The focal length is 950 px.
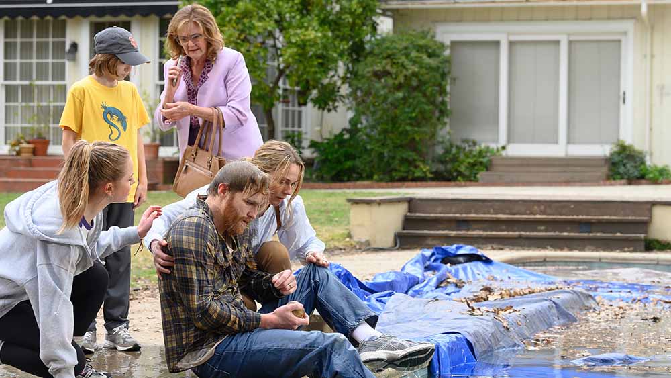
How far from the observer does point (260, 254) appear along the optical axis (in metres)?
4.29

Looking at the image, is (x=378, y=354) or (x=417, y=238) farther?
(x=417, y=238)

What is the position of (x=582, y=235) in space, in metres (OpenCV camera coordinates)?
(2.61, 0.50, 10.06)

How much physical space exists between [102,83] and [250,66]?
10.4 meters

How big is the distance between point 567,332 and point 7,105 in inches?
566

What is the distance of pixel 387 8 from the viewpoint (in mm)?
16734

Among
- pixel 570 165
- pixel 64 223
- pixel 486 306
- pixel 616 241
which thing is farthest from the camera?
pixel 570 165

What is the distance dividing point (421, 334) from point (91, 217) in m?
1.97

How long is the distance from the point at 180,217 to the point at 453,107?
14.0 metres

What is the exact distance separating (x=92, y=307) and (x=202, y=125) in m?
1.40

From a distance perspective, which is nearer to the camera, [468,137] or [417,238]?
[417,238]

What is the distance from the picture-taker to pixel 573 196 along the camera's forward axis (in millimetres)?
10844

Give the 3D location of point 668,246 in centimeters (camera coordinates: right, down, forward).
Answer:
(352, 61, 1004)

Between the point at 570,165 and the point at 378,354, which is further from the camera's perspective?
the point at 570,165

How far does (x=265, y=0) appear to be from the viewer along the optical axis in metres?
15.2

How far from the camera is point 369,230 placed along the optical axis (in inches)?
395

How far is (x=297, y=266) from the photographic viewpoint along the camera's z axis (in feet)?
27.6

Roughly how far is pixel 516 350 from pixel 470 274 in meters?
2.32

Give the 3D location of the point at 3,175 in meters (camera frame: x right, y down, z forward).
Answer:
(-5.47, -0.22, 15.66)

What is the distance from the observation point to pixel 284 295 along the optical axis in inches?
159

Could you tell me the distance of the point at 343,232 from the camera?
10195 millimetres

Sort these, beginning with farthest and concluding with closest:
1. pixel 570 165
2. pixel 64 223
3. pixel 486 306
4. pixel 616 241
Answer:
pixel 570 165, pixel 616 241, pixel 486 306, pixel 64 223

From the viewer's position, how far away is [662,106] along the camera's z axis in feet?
53.5
